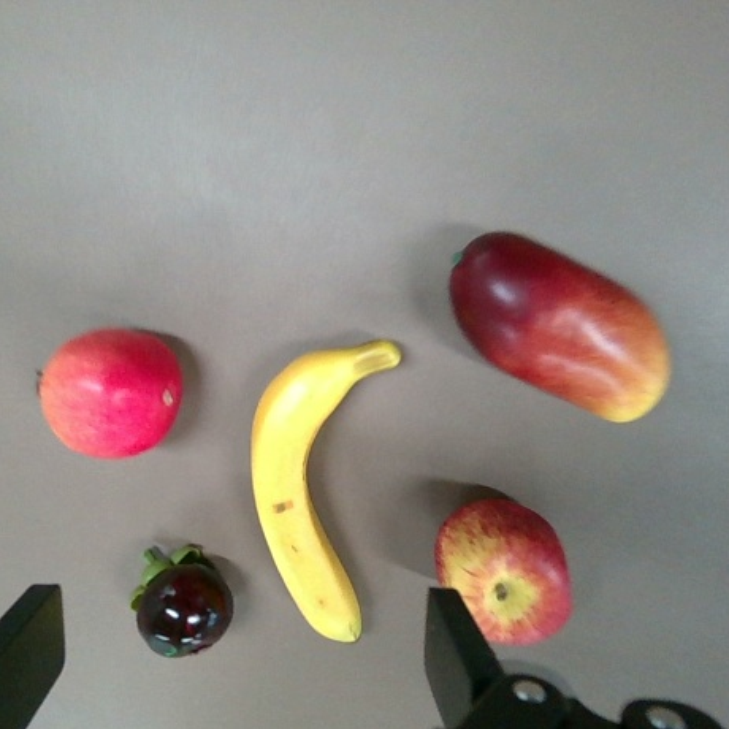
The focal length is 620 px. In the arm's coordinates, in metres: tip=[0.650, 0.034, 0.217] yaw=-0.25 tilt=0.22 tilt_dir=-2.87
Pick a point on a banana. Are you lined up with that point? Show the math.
Banana: pixel (311, 387)
Going straight down, the gripper lands at: (332, 420)
Gap right in the picture ≈ -0.007 m
Gap up in the picture ≈ 0.027 m
Picture right, in the arm's axes = (cos(yaw), sin(yaw)) = (cos(-0.25), sin(-0.25)) = (0.969, -0.247)
Picture up, in the arm's axes = (-sin(yaw), cos(yaw)) = (0.247, 0.969)
Move = gap right * picture right + gap up * picture up = -0.007 * (0.969, -0.247) + 0.027 * (0.247, 0.969) = (0.000, 0.028) m
Goal = tip + move = (0.650, 0.034) + (0.000, 0.028) = (0.650, 0.062) m
Distance to move = sqrt(0.000^2 + 0.028^2) = 0.028 m
Lined up (within 0.02 m)? 0.028 >= 0.02, so no
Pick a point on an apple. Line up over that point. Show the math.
Apple: pixel (501, 555)
Going straight down, the gripper lands at: (332, 420)
Gap right in the picture ≈ 0.092 m
Gap up in the picture ≈ -0.055 m
Picture right, in the arm's axes = (cos(yaw), sin(yaw)) = (cos(-0.25), sin(-0.25)) = (0.969, -0.247)
Picture up, in the arm's axes = (-sin(yaw), cos(yaw)) = (0.247, 0.969)
Move = gap right * picture right + gap up * picture up = 0.092 * (0.969, -0.247) + (-0.055) * (0.247, 0.969) = (0.076, -0.076) m
Goal = tip + move = (0.650, 0.034) + (0.076, -0.076) = (0.726, -0.042) m
Distance to move = sqrt(0.076^2 + (-0.076)^2) = 0.107 m
Lined up before moving (within 0.02 m)? 0.107 >= 0.02, so no
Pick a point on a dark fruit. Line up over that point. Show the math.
Dark fruit: pixel (184, 598)
Going straight down, the gripper lands at: (332, 420)
Gap right in the picture ≈ -0.087 m
Gap up in the picture ≈ -0.106 m
Picture right, in the arm's axes = (cos(yaw), sin(yaw)) = (cos(-0.25), sin(-0.25)) = (0.969, -0.247)
Picture up, in the arm's axes = (-sin(yaw), cos(yaw)) = (0.247, 0.969)
Move = gap right * picture right + gap up * picture up = -0.087 * (0.969, -0.247) + (-0.106) * (0.247, 0.969) = (-0.110, -0.081) m
Goal = tip + move = (0.650, 0.034) + (-0.110, -0.081) = (0.540, -0.047) m
Distance to move = sqrt((-0.110)^2 + (-0.081)^2) = 0.137 m
Lined up before moving (within 0.02 m)? 0.137 >= 0.02, so no
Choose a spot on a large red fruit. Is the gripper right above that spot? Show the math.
Large red fruit: pixel (550, 320)
Going straight down, the gripper lands at: (332, 420)
Gap right in the picture ≈ 0.109 m
Gap up in the picture ≈ 0.065 m
Picture right, in the arm's axes = (cos(yaw), sin(yaw)) = (cos(-0.25), sin(-0.25)) = (0.969, -0.247)
Picture up, in the arm's axes = (-sin(yaw), cos(yaw)) = (0.247, 0.969)
Move = gap right * picture right + gap up * picture up = 0.109 * (0.969, -0.247) + 0.065 * (0.247, 0.969) = (0.122, 0.036) m
Goal = tip + move = (0.650, 0.034) + (0.122, 0.036) = (0.772, 0.070) m
Distance to move = sqrt(0.122^2 + 0.036^2) = 0.127 m
Lined up (within 0.02 m)? 0.127 >= 0.02, so no
